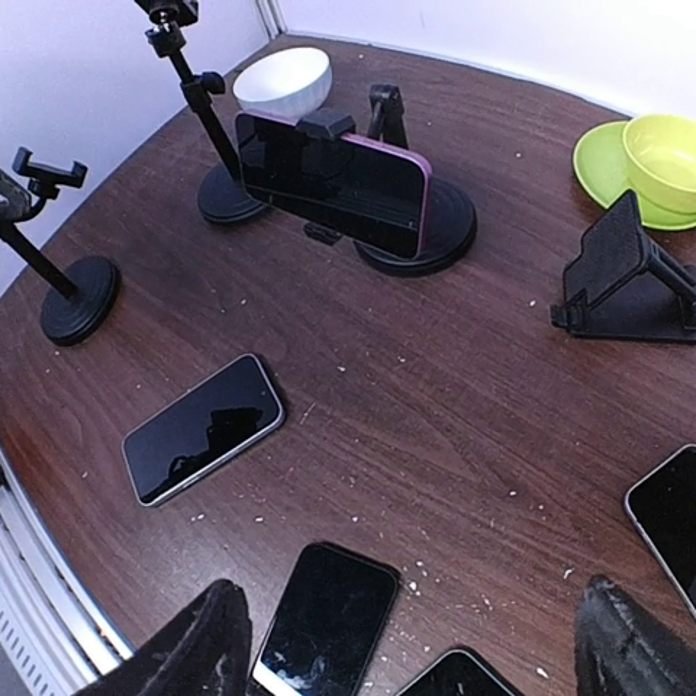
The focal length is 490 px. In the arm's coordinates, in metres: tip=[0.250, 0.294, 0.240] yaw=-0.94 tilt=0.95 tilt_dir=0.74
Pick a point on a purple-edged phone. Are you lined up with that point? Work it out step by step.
Purple-edged phone: at (360, 187)
Where the gripper would land, going straight down: (463, 604)
Error right in the image ~ -0.039 m
Error up in the image ~ 0.220 m
Image right, in the arm's axes = (cos(yaw), sin(yaw)) = (cos(-0.94), sin(-0.94)) = (0.590, -0.808)
Image up, in the arm's axes = (-sin(yaw), cos(yaw)) = (0.808, 0.590)
Move = error right * image right + error up * image up = -0.039 * (0.590, -0.808) + 0.220 * (0.808, 0.590) = (0.155, 0.161) m
New position = tip + move = (0.250, 0.294) + (0.155, 0.161) = (0.405, 0.455) m
Length of the move = sqrt(0.155**2 + 0.161**2) = 0.223 m
Lined up (within 0.02 m)? 0.223 >= 0.02, so no
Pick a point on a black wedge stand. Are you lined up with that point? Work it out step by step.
Black wedge stand: at (653, 296)
Where the gripper would land, going straight down: (463, 604)
Error right in the image ~ 0.169 m
Error up in the image ~ 0.215 m
Image right, in the arm's axes = (cos(yaw), sin(yaw)) = (cos(-0.94), sin(-0.94)) = (0.590, -0.808)
Image up, in the arm's axes = (-sin(yaw), cos(yaw)) = (0.808, 0.590)
Move = error right * image right + error up * image up = 0.169 * (0.590, -0.808) + 0.215 * (0.808, 0.590) = (0.273, -0.010) m
New position = tip + move = (0.250, 0.294) + (0.273, -0.010) = (0.523, 0.284) m
Length of the move = sqrt(0.273**2 + (-0.010)**2) = 0.273 m
Lined up (within 0.02 m)? 0.273 >= 0.02, so no
